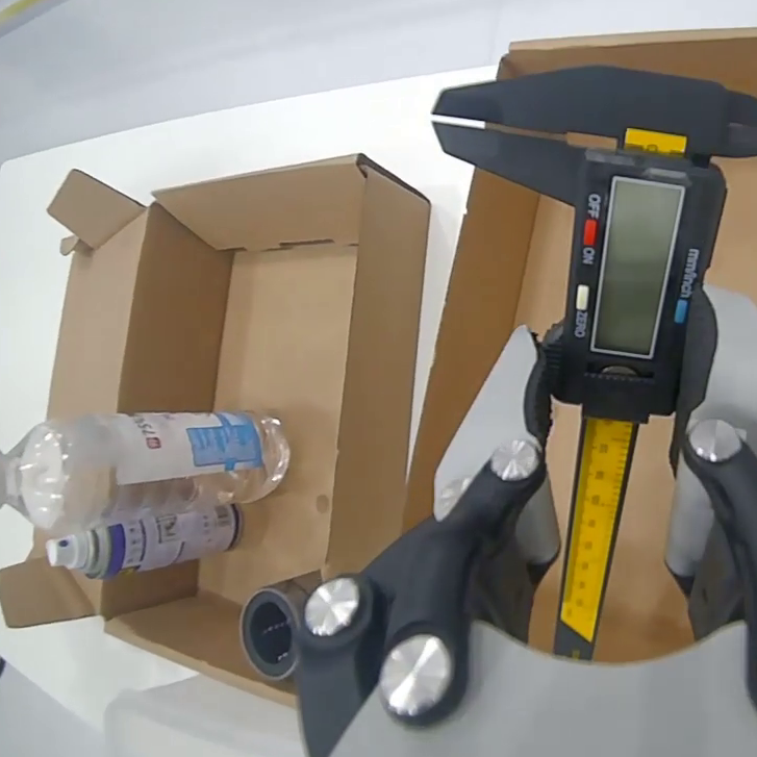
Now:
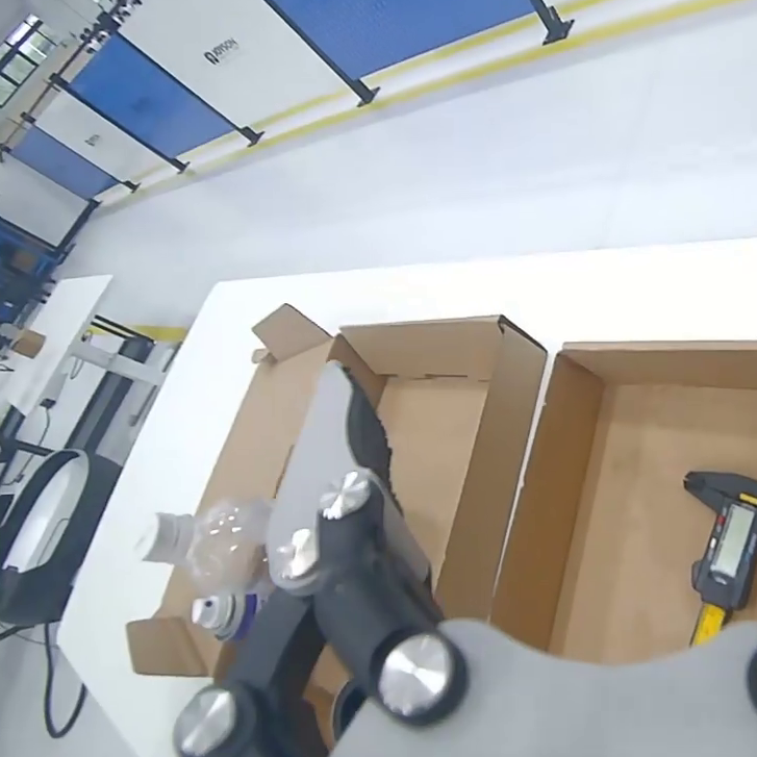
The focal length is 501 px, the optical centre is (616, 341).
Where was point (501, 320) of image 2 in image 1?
[361, 160]
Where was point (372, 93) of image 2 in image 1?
out of view
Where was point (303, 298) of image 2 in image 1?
[109, 167]
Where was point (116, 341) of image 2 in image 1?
out of view
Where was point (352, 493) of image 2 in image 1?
moved
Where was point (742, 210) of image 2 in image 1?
hidden
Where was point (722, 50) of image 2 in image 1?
out of view
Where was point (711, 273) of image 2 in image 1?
hidden
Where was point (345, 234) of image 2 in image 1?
[169, 95]
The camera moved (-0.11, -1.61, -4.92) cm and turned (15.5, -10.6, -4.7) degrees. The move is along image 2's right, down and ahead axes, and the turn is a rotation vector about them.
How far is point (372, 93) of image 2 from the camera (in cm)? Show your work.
Same point in image 1: out of view, so can't triangulate
Estimated depth: about 304.5 cm
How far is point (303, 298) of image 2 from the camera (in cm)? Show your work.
Same point in image 1: (109, 167)
Lens distortion: too large to triangulate
Estimated depth: about 68.0 cm
